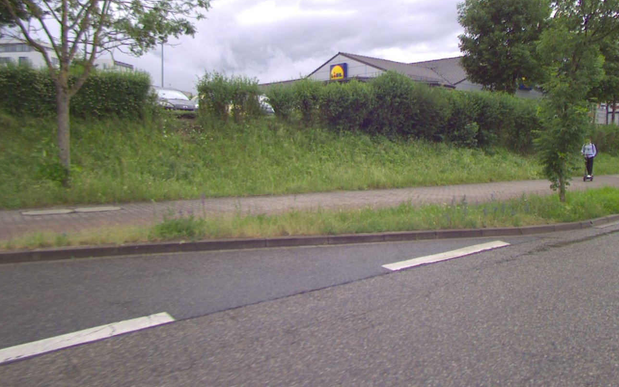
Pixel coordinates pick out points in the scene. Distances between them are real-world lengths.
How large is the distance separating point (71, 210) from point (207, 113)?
7346 mm

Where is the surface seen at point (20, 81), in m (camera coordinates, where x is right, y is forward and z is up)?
(-7.63, 13.00, 2.88)

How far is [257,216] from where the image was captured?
26.3 feet

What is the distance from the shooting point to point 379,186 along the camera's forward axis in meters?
15.3

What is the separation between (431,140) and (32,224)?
18476mm

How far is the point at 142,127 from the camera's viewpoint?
14.9 m

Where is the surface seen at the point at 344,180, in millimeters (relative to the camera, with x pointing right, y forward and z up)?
(1108, 14878, 411)

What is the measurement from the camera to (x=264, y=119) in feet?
59.5

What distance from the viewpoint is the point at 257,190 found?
13.3m

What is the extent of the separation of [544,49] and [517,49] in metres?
20.6

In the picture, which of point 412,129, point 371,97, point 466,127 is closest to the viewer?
point 371,97

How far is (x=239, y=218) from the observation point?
25.5ft

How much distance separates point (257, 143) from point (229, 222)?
9.45m

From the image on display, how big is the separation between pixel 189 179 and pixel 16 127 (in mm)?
4562

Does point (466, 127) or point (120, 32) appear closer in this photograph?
point (120, 32)

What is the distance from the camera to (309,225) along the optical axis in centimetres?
794

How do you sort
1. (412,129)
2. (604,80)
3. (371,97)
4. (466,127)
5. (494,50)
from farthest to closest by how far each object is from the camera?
(604,80), (494,50), (466,127), (412,129), (371,97)

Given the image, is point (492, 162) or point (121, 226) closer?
point (121, 226)

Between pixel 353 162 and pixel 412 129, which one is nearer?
pixel 353 162

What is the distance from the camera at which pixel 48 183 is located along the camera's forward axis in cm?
1024

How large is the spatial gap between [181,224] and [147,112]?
9063 millimetres

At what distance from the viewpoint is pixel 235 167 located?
49.2 ft

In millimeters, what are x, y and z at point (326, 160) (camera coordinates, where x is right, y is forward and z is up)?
(633, 17291, 1145)
